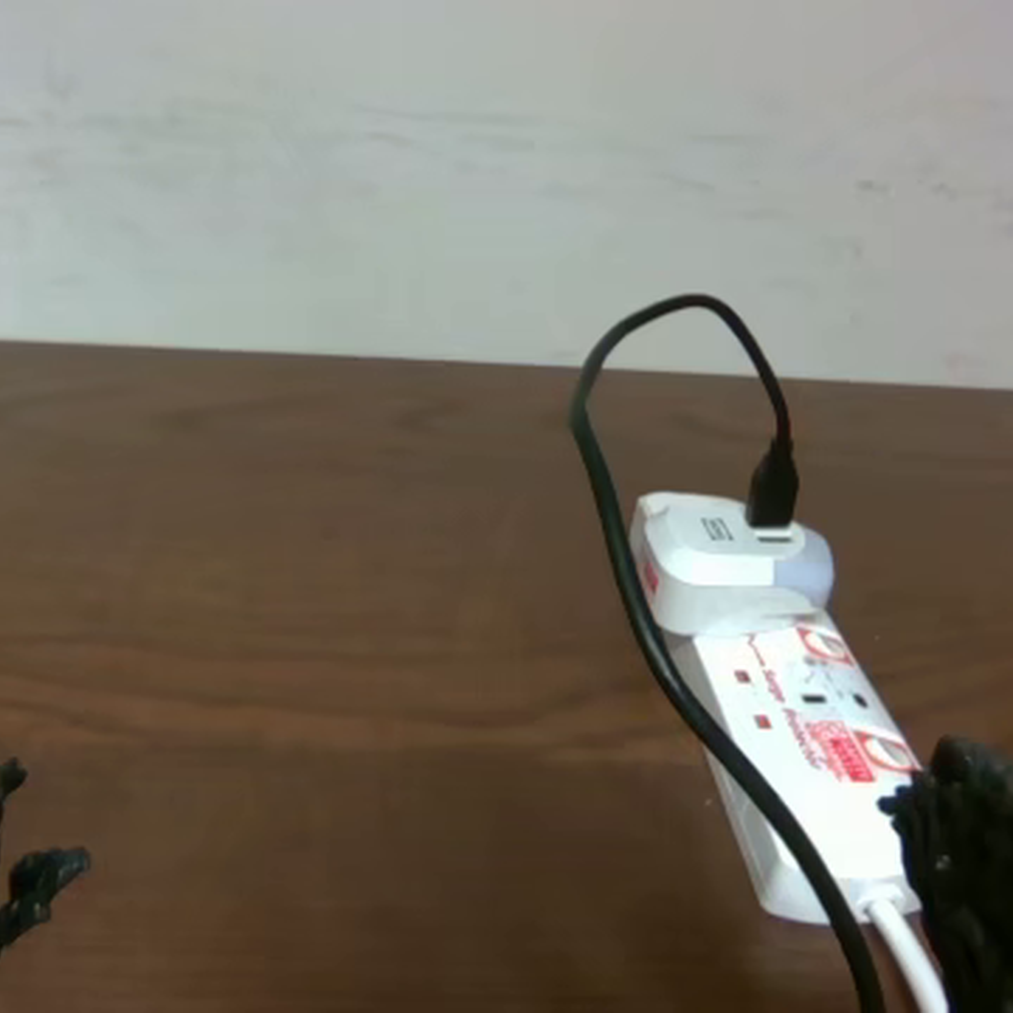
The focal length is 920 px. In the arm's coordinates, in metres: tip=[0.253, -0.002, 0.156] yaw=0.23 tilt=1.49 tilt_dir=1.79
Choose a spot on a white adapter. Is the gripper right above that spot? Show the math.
White adapter: pixel (735, 578)
Spot straight below the gripper: below the picture
Offset right in the picture ≈ 0.112 m
Offset up in the picture ≈ 0.211 m
Picture right, in the arm's axes = (cos(yaw), sin(yaw)) = (cos(0.23), sin(0.23)) = (0.974, 0.228)
Picture up, in the arm's axes = (-sin(yaw), cos(yaw)) = (-0.228, 0.974)
Move = offset right × picture right + offset up × picture up = 0.112 × (0.974, 0.228) + 0.211 × (-0.228, 0.974) = (0.061, 0.231) m
Target = tip + move = (0.253, -0.002) + (0.061, 0.231) = (0.314, 0.229) m
Length of the move = √(0.061² + 0.231²) = 0.239 m
Lined up (within 0.02 m)? 0.239 ≥ 0.02, so no
